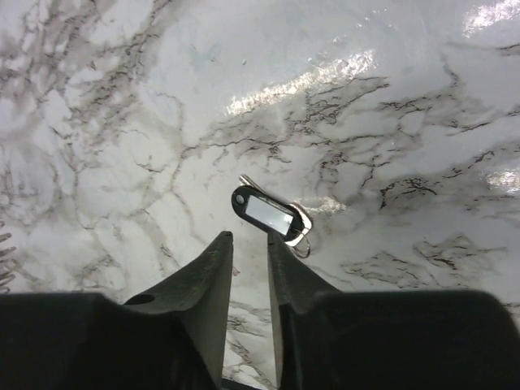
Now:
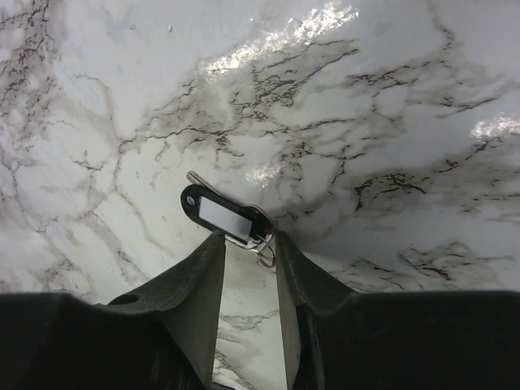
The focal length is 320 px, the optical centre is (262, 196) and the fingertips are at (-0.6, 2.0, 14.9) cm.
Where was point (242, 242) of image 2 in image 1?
[281, 235]
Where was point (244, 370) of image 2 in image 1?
[265, 365]
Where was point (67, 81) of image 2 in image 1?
[148, 98]
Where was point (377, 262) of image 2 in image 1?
[395, 254]
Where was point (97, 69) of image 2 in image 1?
[176, 89]
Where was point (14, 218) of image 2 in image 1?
[66, 216]
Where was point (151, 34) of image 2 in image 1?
[227, 65]
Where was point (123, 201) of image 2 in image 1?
[176, 200]
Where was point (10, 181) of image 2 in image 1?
[72, 181]
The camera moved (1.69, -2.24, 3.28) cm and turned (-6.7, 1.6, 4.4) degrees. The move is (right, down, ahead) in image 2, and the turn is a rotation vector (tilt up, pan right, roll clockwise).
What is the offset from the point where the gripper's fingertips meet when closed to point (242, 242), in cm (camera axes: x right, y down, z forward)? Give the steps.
Same point in image 1: (281, 235)
Lens distortion: small
Corrected for the turn = (281, 235) rotated by (6.7, -1.6, -4.4) degrees = (273, 196)
Parallax in y = 196 − 242 = -46 px
Pixels from centre = 196 − 196 = 0 px
Depth = (focal length × move down − pixels from centre × move ahead) ÷ parallax = (320 × (-2.24) − 0 × 3.28) ÷ (-46) = (-716.8 − 0) ÷ (-46) = -716.8 ÷ (-46) = 15.6 cm
Right of the camera = (x − centre x) × depth ÷ focal length = (242 − 262) × 15.6 ÷ 320 = -1.0 cm
Down from the camera = (y − centre y) × depth ÷ focal length = (242 − 196) × 15.6 ÷ 320 = 2.2 cm
Offset = (right, down, depth) − fingertips = (-1.0, 2.2, 15.6) − (-0.6, 2.0, 14.9) = (-0.4, 0.2, 0.7) cm
Would the fingertips close on that exact spot? yes
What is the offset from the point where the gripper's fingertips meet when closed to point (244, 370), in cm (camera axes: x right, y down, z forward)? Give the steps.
Same point in image 1: (265, 365)
Lens distortion: small
Corrected for the turn = (265, 365) rotated by (6.7, -1.6, -4.4) degrees = (267, 319)
Parallax in y = 319 − 370 = -51 px
Pixels from centre = 319 − 196 = 123 px
Depth = (focal length × move down − pixels from centre × move ahead) ÷ parallax = (320 × (-2.24) − 123 × 3.28) ÷ (-51) = (-716.8 − 403.44) ÷ (-51) = -1120.24 ÷ (-51) = 22.0 cm
Right of the camera = (x − centre x) × depth ÷ focal length = (244 − 262) × 22.0 ÷ 320 = -1.2 cm
Down from the camera = (y − centre y) × depth ÷ focal length = (370 − 196) × 22.0 ÷ 320 = 12.0 cm
Offset = (right, down, depth) − fingertips = (-1.2, 12.0, 22.0) − (-0.6, 2.0, 14.9) = (-0.6, 10.0, 7.1) cm
Would the fingertips close on that exact spot? no
